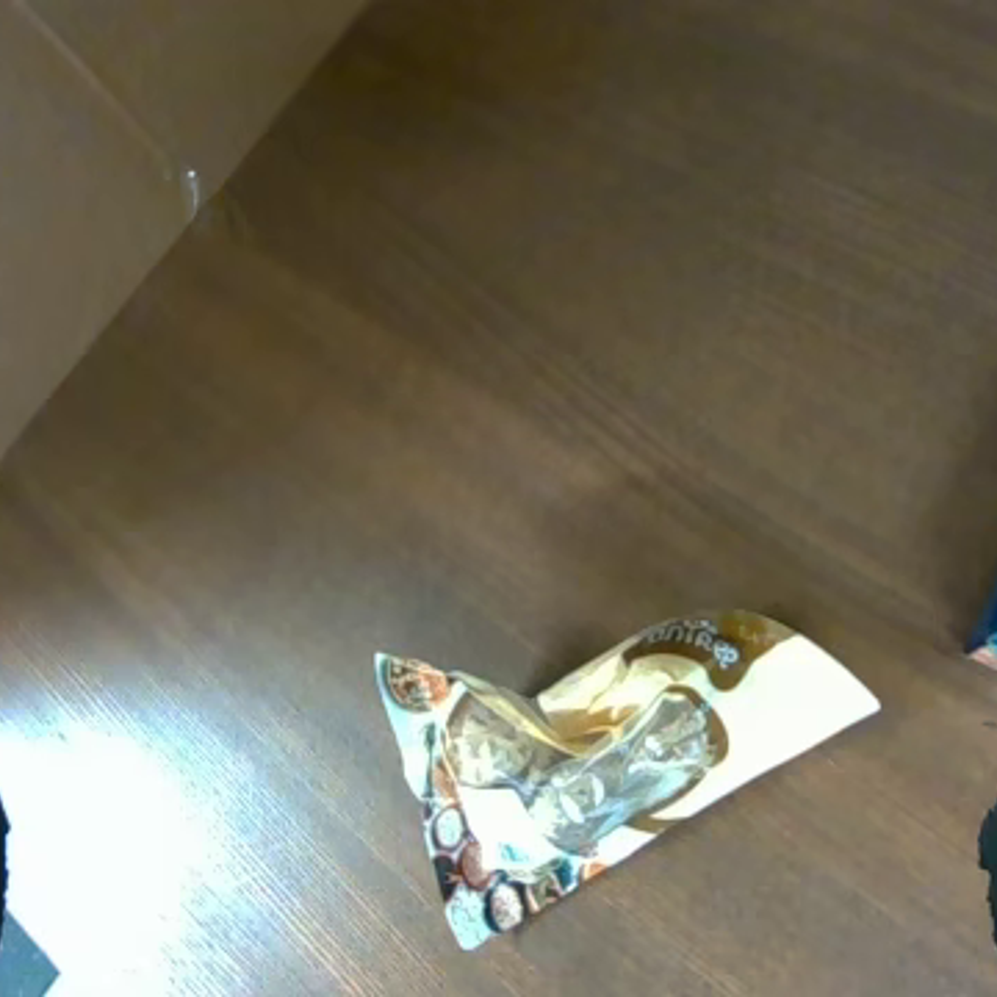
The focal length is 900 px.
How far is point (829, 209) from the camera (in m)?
0.492
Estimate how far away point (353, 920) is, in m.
0.438
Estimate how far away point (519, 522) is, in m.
0.479
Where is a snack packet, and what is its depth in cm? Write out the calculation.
Location: (555, 776)
Edge pixels: (421, 803), (852, 676)
Size in pixels = sqrt((852 - 421)^2 + (803 - 676)^2) = 449 px
Actual size: about 19.9 cm
Distance = focal length * actual size / size in pixels = 900 * 19.9 / 449 = 39.9 cm
